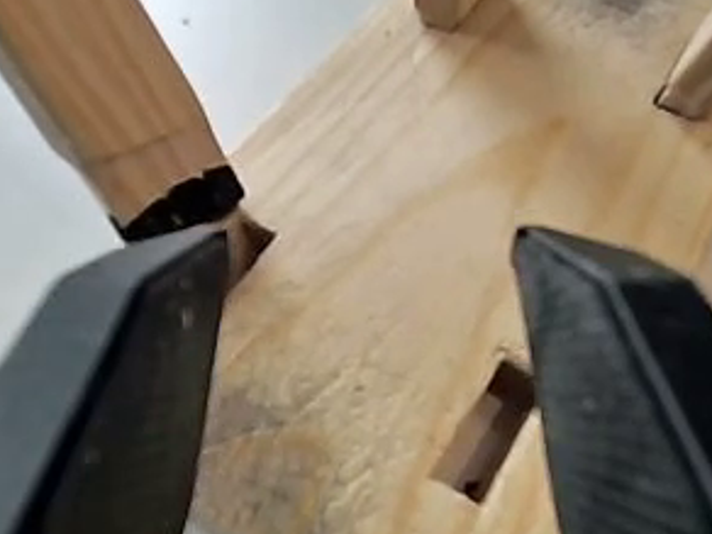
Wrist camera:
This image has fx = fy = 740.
- pixel (191, 427) or pixel (686, 174) farther away: Pixel (686, 174).
- camera proximity pixel (683, 374) vs pixel (364, 227): Pixel (683, 374).
- further back: pixel (427, 223) or pixel (537, 264): Pixel (427, 223).
